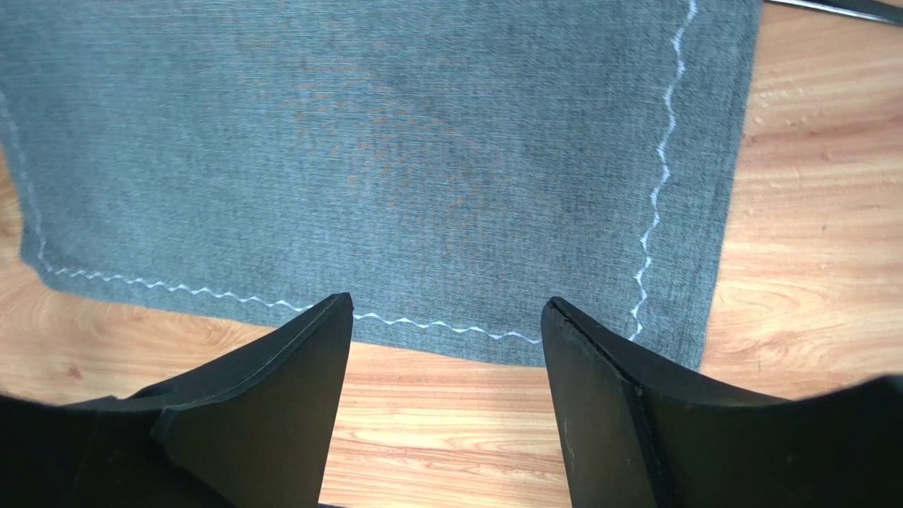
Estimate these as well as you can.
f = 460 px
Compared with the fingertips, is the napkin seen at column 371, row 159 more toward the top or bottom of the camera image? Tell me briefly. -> The napkin seen at column 371, row 159 is nearer the top of the camera image than the fingertips.
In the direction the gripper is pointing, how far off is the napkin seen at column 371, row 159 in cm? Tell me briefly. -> About 12.6 cm along the axis.
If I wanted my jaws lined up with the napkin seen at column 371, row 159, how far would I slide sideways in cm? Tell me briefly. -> From here, 4.2 cm to the left.
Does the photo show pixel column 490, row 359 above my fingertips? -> No.
